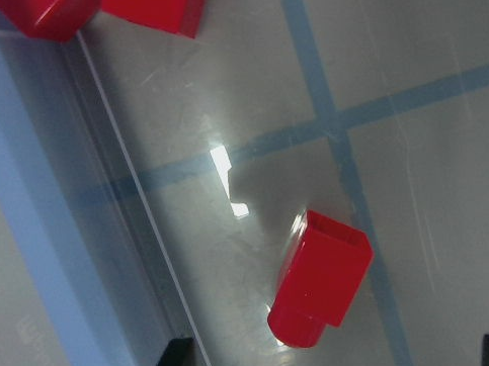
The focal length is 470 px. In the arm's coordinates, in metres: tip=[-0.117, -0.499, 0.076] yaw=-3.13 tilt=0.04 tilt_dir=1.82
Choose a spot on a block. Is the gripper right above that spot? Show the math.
Block: pixel (322, 283)
Spot straight below the gripper: (327, 295)
Offset right in the picture ≈ -0.003 m
Offset up in the picture ≈ 0.005 m
Picture right, in the arm's axes = (cos(yaw), sin(yaw)) = (cos(-3.13), sin(-3.13)) = (-1.000, -0.012)
Picture up, in the arm's axes = (-sin(yaw), cos(yaw)) = (0.012, -1.000)
Move = offset right * picture right + offset up * picture up = -0.003 * (-1.000, -0.012) + 0.005 * (0.012, -1.000) = (0.003, -0.005) m
Goal = tip + move = (-0.117, -0.499) + (0.003, -0.005) = (-0.114, -0.504) m
Length of the move = sqrt(0.003^2 + (-0.005)^2) = 0.006 m
Lined up (within 0.02 m)? 0.006 < 0.02, so yes
